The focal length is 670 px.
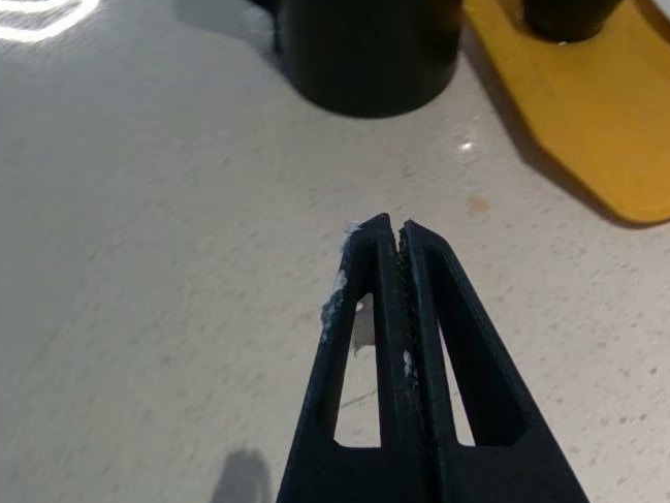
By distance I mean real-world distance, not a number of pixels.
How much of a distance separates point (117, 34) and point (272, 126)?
158 millimetres

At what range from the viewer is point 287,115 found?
481 mm

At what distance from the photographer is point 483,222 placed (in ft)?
1.413

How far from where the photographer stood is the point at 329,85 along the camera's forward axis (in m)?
0.461

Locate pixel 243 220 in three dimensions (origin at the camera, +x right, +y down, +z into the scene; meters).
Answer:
(-0.059, -0.020, 0.434)

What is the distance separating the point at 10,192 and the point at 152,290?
0.421 ft

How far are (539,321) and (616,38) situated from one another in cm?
25.0

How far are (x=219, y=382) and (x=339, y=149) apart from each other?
181 mm

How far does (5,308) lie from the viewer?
15.80 inches

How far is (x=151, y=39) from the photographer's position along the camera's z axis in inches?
20.58

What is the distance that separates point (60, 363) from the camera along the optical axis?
38.3 centimetres

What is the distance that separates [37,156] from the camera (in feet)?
1.518

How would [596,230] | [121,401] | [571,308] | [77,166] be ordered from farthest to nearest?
[77,166] > [596,230] > [571,308] > [121,401]

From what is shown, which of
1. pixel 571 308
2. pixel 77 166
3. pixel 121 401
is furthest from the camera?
pixel 77 166

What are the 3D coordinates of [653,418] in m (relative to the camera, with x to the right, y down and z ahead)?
(0.174, 0.092, 0.362)

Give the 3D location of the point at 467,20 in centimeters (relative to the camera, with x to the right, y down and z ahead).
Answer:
(10.2, -17.9, 52.5)

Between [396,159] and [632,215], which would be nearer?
[632,215]

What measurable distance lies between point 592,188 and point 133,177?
11.73 inches

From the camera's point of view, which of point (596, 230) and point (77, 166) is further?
point (77, 166)

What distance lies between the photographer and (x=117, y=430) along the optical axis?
362mm

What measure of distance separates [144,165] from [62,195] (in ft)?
0.185

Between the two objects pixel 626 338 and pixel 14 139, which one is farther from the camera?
pixel 14 139

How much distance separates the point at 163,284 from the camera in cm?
40.9
